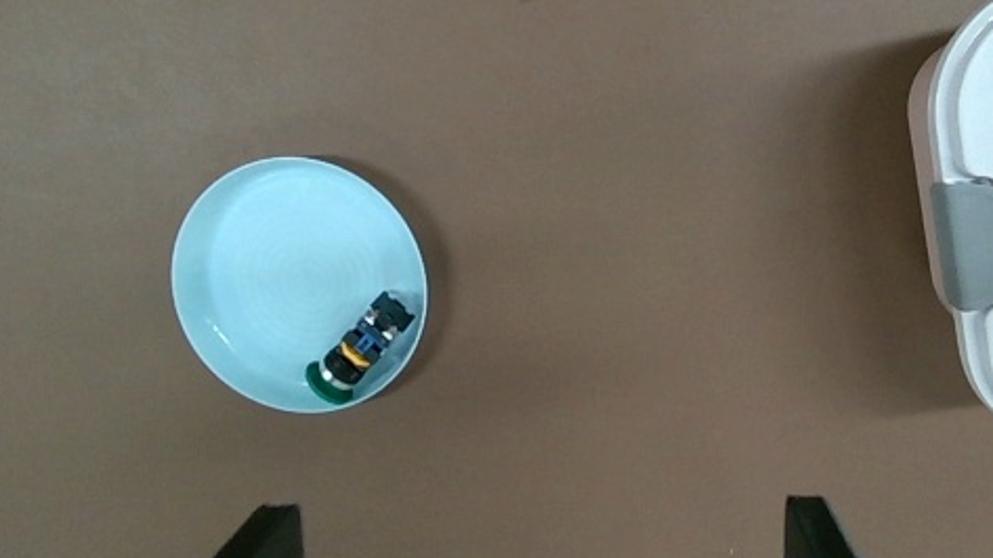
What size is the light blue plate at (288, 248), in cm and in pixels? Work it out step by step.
Physical size ≈ 18.3 cm
Opposite edges: (300, 158), (300, 412)
Size in pixels = 412 − 158 = 254 px
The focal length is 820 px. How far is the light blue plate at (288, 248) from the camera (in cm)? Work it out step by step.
Depth = focal length × physical size ÷ size in pixels = 820 × 18.3 ÷ 254 = 59.1 cm
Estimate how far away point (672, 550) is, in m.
0.597
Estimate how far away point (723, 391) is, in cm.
57.5
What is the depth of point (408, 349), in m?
0.567
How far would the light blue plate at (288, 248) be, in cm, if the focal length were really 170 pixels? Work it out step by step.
Depth = focal length × physical size ÷ size in pixels = 170 × 18.3 ÷ 254 = 12.2 cm
